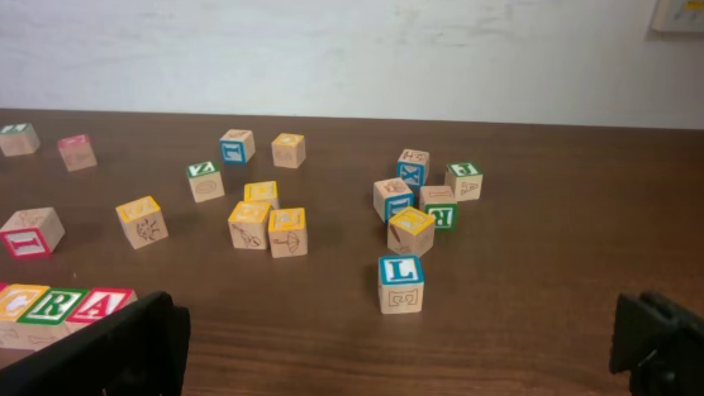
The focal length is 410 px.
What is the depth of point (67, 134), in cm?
56.9
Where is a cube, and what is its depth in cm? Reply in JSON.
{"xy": [400, 277], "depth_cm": 29.5}
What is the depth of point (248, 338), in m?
0.286
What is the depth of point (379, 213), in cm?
40.9
